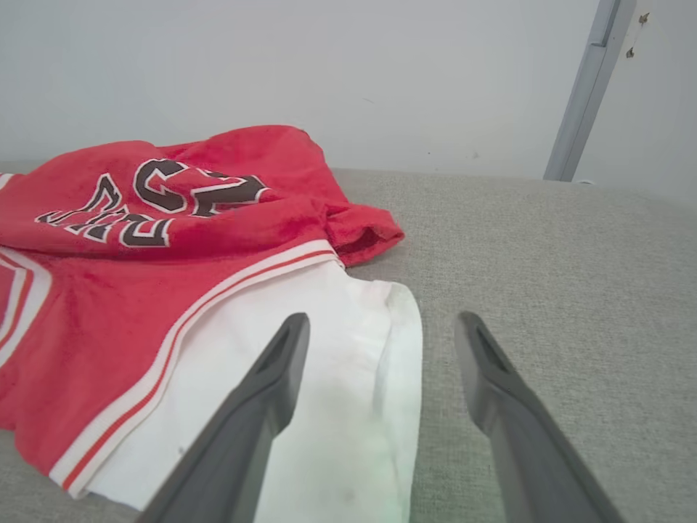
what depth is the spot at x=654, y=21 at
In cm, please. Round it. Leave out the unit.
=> 40
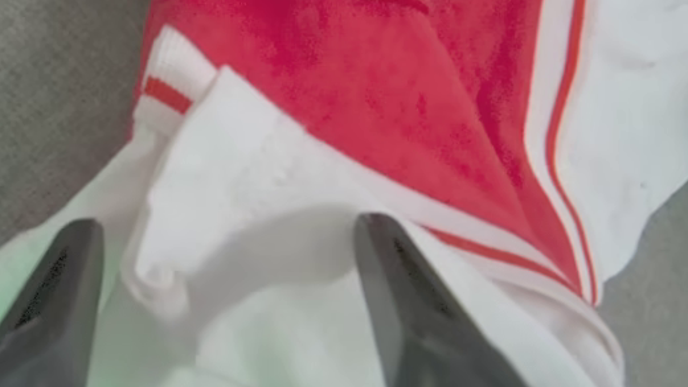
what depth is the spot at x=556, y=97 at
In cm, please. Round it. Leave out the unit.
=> 22
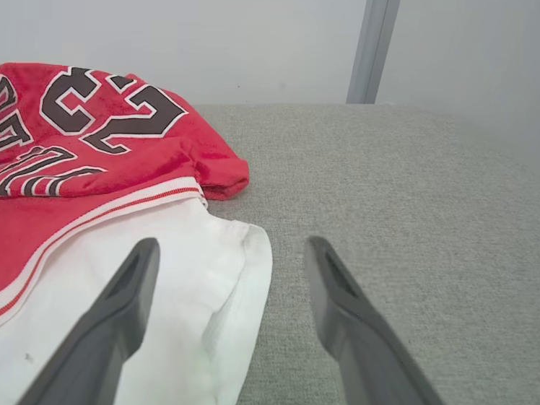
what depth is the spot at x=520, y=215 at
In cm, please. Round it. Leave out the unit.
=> 28
